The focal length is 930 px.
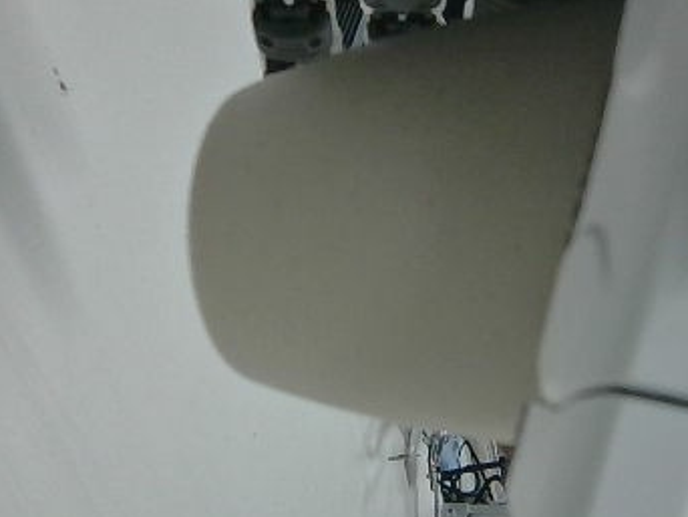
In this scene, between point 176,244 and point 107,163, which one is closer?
point 107,163

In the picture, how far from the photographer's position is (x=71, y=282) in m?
0.329

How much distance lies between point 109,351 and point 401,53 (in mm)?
256

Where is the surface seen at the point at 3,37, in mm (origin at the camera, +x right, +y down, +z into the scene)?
(-108, -70, 299)

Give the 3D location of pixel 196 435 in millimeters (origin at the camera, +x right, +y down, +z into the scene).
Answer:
(-64, 76, 411)

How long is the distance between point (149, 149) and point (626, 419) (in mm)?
331

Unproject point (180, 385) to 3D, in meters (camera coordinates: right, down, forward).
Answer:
(-0.069, 0.053, 0.400)

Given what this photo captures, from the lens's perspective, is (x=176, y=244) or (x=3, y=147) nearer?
(x=3, y=147)

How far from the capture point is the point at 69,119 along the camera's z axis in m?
0.332

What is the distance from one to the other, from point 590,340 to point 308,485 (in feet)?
1.564

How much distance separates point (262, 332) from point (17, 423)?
0.197 m

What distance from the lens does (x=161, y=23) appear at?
40.2cm

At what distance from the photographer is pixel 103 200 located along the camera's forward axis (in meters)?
0.351

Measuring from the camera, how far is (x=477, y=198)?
106mm

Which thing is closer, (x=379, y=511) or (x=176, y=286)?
(x=176, y=286)

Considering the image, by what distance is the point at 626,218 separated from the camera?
0.076m

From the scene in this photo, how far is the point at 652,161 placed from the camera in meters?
0.074

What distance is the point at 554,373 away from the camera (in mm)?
83

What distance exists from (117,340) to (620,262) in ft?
0.985

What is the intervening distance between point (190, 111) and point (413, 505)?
45.9 cm

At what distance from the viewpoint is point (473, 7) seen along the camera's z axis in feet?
0.487

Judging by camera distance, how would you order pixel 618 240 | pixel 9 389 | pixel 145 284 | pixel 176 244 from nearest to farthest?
1. pixel 618 240
2. pixel 9 389
3. pixel 145 284
4. pixel 176 244

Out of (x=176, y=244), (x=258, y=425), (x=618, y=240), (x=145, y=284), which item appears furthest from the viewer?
(x=258, y=425)
